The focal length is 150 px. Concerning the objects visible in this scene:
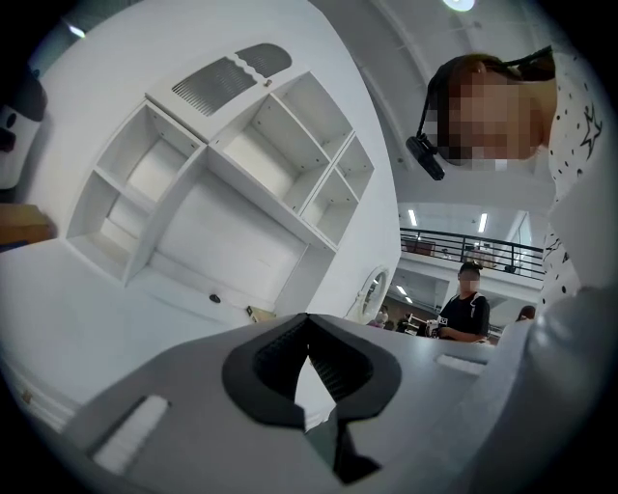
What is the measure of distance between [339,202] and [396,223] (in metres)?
1.357

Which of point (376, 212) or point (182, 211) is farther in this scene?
point (376, 212)

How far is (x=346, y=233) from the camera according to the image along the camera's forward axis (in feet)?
2.442

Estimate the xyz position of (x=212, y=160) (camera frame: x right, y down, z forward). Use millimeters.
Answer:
(-334, -289, 415)

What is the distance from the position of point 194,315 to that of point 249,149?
745 millimetres

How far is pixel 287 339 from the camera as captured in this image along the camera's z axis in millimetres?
80

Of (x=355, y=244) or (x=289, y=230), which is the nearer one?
(x=289, y=230)

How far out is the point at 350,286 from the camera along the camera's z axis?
1.281m

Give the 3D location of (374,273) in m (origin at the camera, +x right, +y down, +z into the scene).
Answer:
(0.733, 0.340, 1.523)

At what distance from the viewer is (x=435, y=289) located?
354.2 centimetres

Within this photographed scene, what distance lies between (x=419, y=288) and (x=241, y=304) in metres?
5.643

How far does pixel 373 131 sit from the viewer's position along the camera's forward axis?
1.199 metres

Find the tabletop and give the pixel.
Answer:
(77, 317)

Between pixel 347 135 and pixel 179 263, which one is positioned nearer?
pixel 179 263

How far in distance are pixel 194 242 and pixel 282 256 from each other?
45.5cm

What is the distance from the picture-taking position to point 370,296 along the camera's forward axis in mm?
1737

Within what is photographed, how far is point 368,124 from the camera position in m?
1.137

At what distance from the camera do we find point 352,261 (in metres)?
1.243
